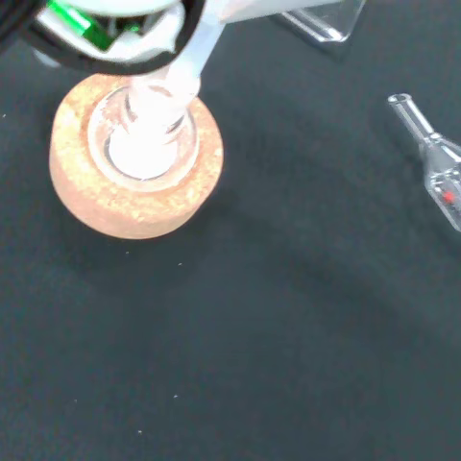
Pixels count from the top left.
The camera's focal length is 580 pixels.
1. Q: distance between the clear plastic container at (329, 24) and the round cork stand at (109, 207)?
20.8 centimeters
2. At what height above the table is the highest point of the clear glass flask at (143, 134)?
9.6 centimeters
